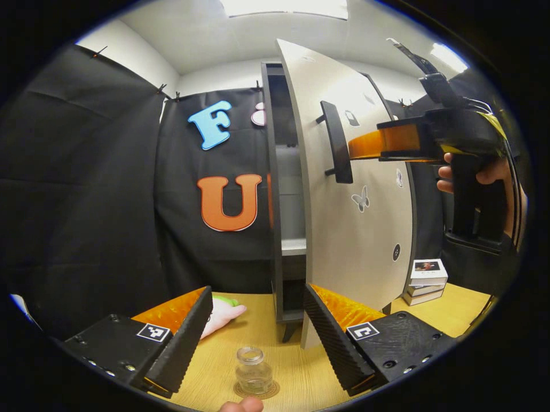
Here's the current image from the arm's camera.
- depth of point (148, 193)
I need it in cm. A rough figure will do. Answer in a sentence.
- The estimated depth of point (148, 193) from the camera is 75 centimetres.
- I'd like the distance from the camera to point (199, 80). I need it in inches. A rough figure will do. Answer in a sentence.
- From the lens, point (199, 80) is about 42 inches away.
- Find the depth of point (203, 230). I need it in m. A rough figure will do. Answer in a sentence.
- The estimated depth of point (203, 230) from the camera is 0.82 metres.
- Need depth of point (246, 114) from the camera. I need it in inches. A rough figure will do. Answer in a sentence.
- Measured from the camera, point (246, 114) is 36 inches away.
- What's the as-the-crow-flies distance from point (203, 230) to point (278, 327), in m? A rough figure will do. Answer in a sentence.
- The real-world distance between point (203, 230) and point (278, 327) is approximately 0.59 metres.
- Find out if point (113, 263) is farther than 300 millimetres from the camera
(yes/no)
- yes
